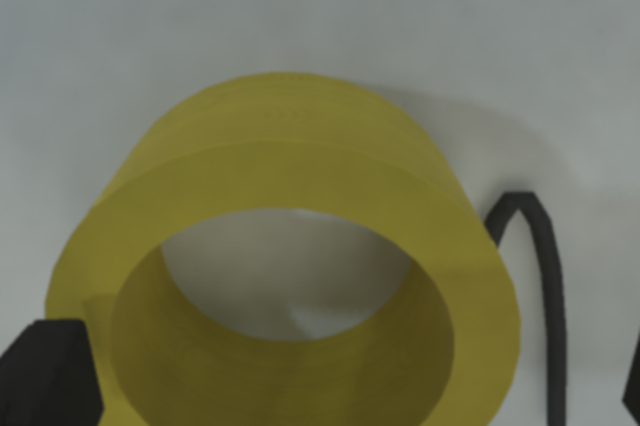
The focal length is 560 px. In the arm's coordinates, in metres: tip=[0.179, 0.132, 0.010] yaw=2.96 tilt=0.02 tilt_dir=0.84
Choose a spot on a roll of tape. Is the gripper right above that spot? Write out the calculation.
Roll of tape: at (289, 395)
Going straight down, the gripper lands at: (342, 217)
Offset right in the image ~ -0.016 m
Offset up in the image ~ -0.047 m
Image right, in the arm's axes = (cos(yaw), sin(yaw)) = (cos(2.96), sin(2.96)) = (-0.984, 0.181)
Image up, in the arm's axes = (-sin(yaw), cos(yaw)) = (-0.181, -0.984)
Move = offset right * image right + offset up * image up = -0.016 * (-0.984, 0.181) + (-0.047) * (-0.181, -0.984) = (0.024, 0.043) m
New position = tip + move = (0.179, 0.132) + (0.024, 0.043) = (0.203, 0.175) m
Length of the move = sqrt(0.024**2 + 0.043**2) = 0.049 m
Lined up (within 0.02 m)? 0.049 >= 0.02, so no
